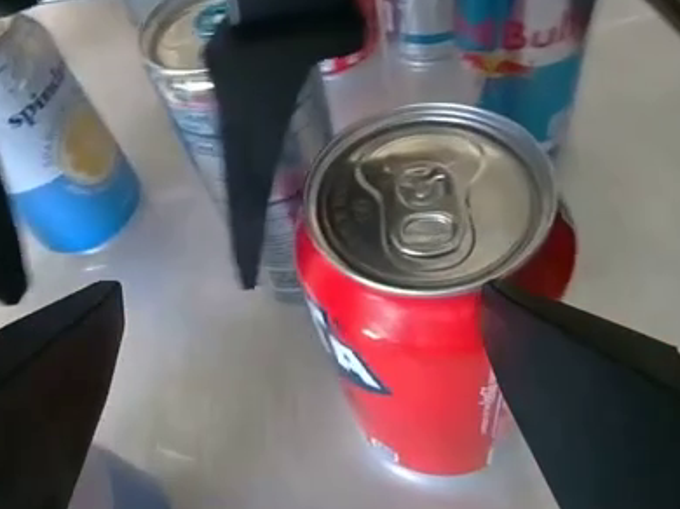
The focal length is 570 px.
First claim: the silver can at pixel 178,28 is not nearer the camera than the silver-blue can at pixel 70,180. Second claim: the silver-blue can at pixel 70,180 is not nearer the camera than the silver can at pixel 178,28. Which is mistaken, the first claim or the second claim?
the first claim
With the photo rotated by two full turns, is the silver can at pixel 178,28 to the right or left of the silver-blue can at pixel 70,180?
right
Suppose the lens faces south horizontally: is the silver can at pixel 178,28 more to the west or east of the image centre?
east
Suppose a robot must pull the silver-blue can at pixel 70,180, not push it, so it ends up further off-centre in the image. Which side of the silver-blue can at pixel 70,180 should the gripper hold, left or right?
left
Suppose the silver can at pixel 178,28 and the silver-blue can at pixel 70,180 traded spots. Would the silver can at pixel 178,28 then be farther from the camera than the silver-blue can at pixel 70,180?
yes
